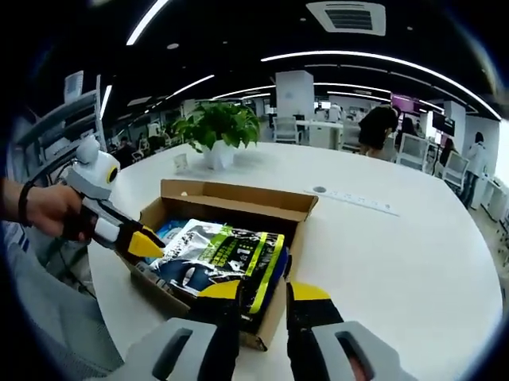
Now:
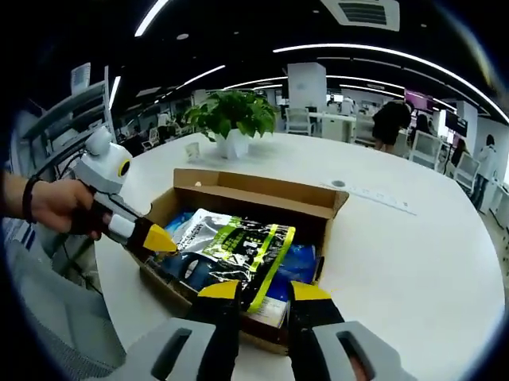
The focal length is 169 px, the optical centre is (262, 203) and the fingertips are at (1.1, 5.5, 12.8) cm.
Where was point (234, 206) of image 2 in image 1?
[218, 214]
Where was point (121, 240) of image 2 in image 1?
[109, 245]
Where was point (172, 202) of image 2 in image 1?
[160, 212]
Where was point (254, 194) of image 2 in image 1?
[237, 203]
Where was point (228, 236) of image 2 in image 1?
[221, 244]
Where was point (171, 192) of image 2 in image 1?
[158, 202]
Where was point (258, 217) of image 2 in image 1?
[241, 224]
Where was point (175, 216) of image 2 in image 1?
[163, 224]
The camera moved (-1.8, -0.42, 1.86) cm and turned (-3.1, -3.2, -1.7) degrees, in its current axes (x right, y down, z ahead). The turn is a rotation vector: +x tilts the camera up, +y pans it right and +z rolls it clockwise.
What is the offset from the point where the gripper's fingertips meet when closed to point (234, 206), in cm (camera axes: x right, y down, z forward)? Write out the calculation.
In image 1: (218, 214)
Lens distortion: small
With the camera's turn undone = (218, 214) rotated by (3.1, 3.2, 1.7) degrees = (228, 204)
Disparity in x = 228 - 234 = -6 px, too small to triangulate
Depth ≈ 25.4 cm
Right of the camera = (x - centre x) × depth / focal length = (234 - 262) × 25.4 / 169 = -4.2 cm
Down from the camera = (y - centre y) × depth / focal length = (206 - 203) × 25.4 / 169 = 0.5 cm
Offset = (right, down, depth) - fingertips = (-4.2, 0.5, 25.4) - (1.1, 5.5, 12.8) = (-5.3, -5.0, 12.6) cm
Between the fingers? no
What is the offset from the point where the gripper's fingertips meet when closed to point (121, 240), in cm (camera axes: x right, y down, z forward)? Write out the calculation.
In image 1: (109, 245)
Lens distortion: too large to triangulate
Depth ≈ 14.1 cm
Right of the camera ≈ -16.3 cm
Down from the camera ≈ 4.3 cm
Offset = (right, down, depth) - fingertips = (-16.3, 4.3, 14.1) - (1.1, 5.5, 12.8) = (-17.4, -1.2, 1.3) cm
Between the fingers? no
